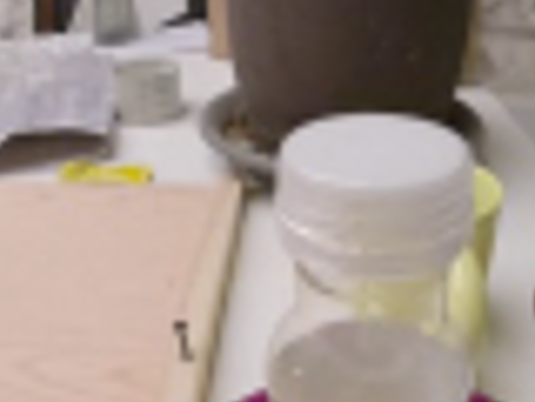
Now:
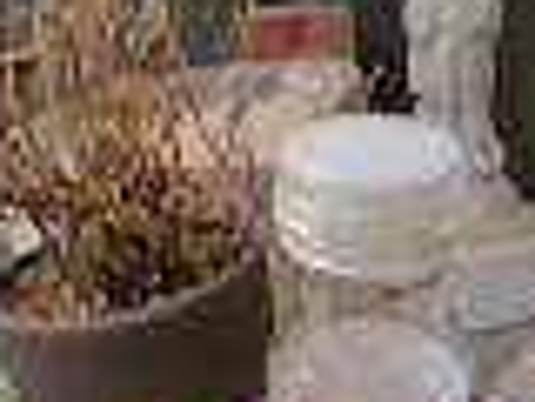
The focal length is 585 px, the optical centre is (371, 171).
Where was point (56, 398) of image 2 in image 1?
[317, 17]
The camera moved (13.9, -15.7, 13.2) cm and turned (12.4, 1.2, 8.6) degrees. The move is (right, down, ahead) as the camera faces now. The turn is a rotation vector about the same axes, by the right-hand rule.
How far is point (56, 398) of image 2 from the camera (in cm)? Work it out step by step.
In image 1: (317, 17)
Lens distortion: too large to triangulate
Estimated depth ≈ 31.1 cm
